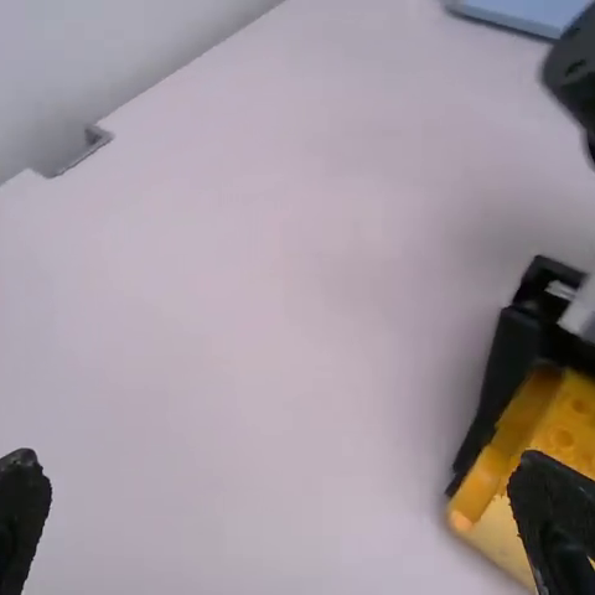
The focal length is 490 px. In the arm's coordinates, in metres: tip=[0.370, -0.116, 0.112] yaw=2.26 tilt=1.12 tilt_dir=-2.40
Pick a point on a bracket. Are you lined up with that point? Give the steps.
Bracket: pixel (76, 150)
Going straight down, the gripper lands at: (311, 584)
Offset right in the image ≈ -0.179 m
Offset up in the image ≈ 0.317 m
Image right, in the arm's axes = (cos(yaw), sin(yaw)) = (cos(2.26), sin(2.26)) = (-0.636, 0.772)
Image up, in the arm's axes = (-sin(yaw), cos(yaw)) = (-0.772, -0.636)
Move = offset right × image right + offset up × image up = -0.179 × (-0.636, 0.772) + 0.317 × (-0.772, -0.636) = (-0.131, -0.340) m
Target = tip + move = (0.370, -0.116) + (-0.131, -0.340) = (0.239, -0.456) m
Length of the move = √((-0.131)² + (-0.340)²) = 0.364 m
Lined up (within 0.02 m)? 0.364 ≥ 0.02, so no
